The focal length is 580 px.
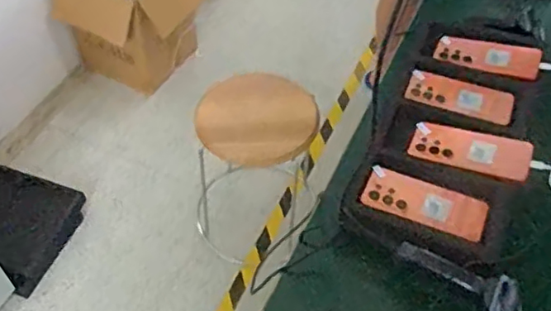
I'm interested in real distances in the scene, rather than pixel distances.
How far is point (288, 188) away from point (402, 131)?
2.656 feet

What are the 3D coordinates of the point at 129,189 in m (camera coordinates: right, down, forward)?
(-0.446, 0.104, 1.736)

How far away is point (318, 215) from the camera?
82.0 cm

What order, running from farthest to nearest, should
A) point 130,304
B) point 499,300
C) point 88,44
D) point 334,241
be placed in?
1. point 88,44
2. point 130,304
3. point 334,241
4. point 499,300

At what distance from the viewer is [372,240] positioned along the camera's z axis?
2.567ft

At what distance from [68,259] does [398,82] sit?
1.033 meters

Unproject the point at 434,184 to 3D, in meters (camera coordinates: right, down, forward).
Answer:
(0.226, 0.041, 0.835)

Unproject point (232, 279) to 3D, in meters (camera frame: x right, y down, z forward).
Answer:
(-0.114, 0.325, 1.508)

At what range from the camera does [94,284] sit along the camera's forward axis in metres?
1.513

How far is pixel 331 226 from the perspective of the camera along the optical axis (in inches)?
31.64

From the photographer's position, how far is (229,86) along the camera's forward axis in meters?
1.383

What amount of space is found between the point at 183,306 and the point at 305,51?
3.157 feet

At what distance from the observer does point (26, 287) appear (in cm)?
147.5

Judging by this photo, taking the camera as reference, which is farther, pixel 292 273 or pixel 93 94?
pixel 93 94

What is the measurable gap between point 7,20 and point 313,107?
1.055 m

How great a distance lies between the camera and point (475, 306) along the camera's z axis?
0.721 meters

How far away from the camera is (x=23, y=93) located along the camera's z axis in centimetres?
183.1

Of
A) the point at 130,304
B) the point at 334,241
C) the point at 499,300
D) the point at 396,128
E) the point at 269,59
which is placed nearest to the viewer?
the point at 499,300

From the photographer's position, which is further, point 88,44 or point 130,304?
point 88,44

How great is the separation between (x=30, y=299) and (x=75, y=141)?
549 millimetres

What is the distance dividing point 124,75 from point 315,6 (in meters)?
0.714

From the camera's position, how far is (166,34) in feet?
5.938
